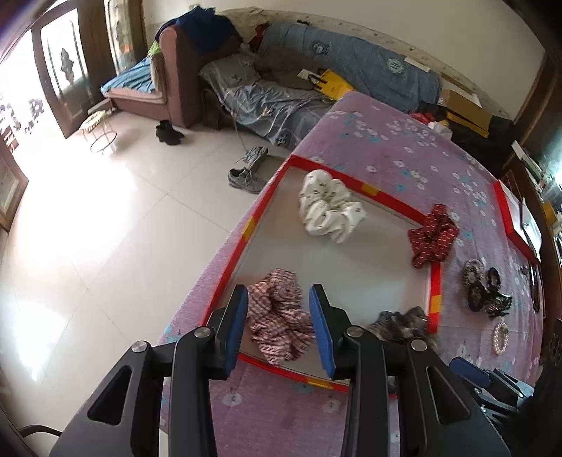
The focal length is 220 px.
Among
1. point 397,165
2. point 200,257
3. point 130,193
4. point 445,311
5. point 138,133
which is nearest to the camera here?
point 445,311

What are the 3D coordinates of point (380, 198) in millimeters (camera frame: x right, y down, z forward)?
(154, -55, 300)

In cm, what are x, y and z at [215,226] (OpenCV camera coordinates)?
(-35.0, -4.5, 115.4)

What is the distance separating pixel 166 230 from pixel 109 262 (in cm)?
42.6

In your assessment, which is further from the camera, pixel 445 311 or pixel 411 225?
pixel 411 225

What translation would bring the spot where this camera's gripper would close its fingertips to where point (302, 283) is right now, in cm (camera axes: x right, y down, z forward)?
(2.5, 1.9, 10.5)

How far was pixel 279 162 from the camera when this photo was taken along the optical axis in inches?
55.61

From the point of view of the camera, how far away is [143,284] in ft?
3.11

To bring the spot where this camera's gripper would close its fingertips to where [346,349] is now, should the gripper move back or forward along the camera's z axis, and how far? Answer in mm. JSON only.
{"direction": "back", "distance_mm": 61}

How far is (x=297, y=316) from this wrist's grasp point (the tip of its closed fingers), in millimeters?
75

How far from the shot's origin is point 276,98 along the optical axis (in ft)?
3.73

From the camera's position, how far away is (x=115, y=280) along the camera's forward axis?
0.93 m

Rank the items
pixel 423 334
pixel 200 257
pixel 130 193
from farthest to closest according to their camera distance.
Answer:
pixel 130 193
pixel 200 257
pixel 423 334

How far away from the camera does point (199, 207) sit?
120.3 cm

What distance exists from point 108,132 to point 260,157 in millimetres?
1814

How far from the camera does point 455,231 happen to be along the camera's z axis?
210 mm

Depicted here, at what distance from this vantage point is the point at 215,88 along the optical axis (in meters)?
1.21

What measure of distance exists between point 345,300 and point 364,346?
17.4cm

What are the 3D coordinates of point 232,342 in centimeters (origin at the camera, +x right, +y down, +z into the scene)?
(-1.9, 4.4, 8.0)

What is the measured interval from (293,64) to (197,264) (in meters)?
1.52

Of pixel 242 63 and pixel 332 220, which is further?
pixel 242 63

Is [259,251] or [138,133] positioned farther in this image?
[138,133]

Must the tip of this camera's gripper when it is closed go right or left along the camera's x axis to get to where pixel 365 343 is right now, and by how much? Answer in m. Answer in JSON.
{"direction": "right", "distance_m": 0.032}

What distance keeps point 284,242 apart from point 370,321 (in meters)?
0.14

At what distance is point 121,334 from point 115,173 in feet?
3.98

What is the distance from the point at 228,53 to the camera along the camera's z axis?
1217 millimetres

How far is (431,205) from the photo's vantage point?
345mm
